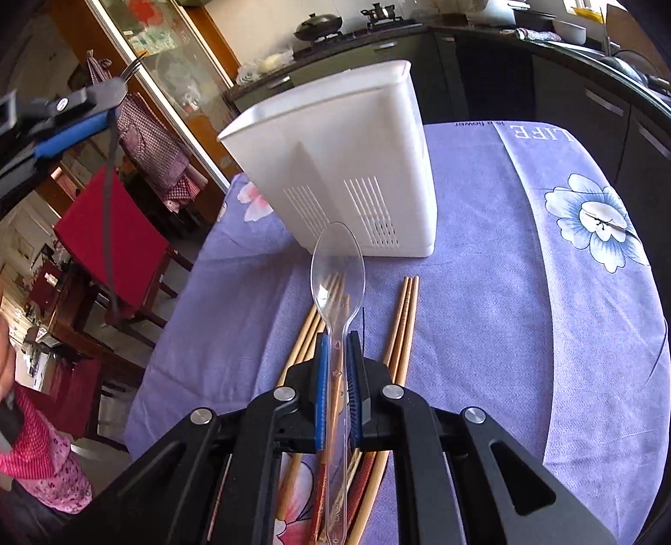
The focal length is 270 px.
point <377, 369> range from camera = 8.9 cm.
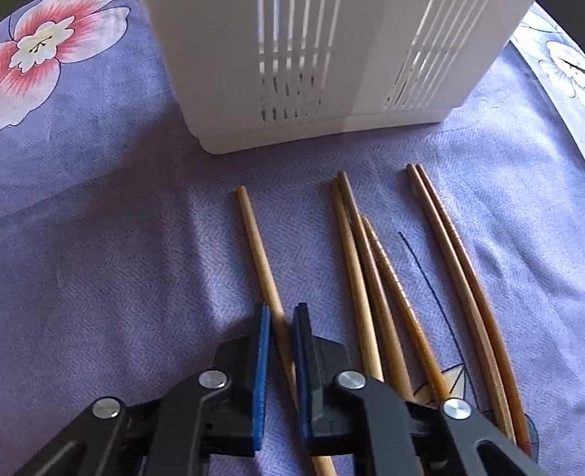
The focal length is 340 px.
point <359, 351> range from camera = 12.8 cm.
